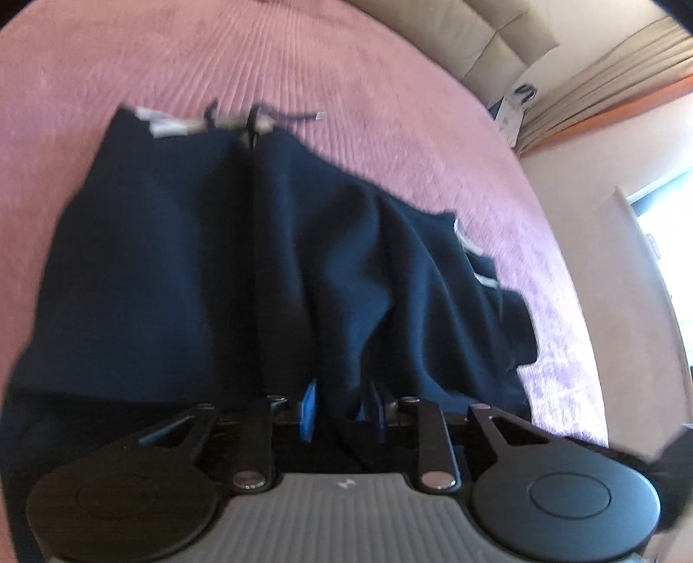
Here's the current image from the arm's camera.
point (x=165, y=65) or point (x=291, y=338) farther away: Point (x=165, y=65)
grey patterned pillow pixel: Not in frame
depth margin the pink bed cover at (x=390, y=87) over point (x=339, y=179): 35.2 cm
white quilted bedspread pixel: Not in view
point (x=379, y=37) distance from viewpoint: 80.7 cm
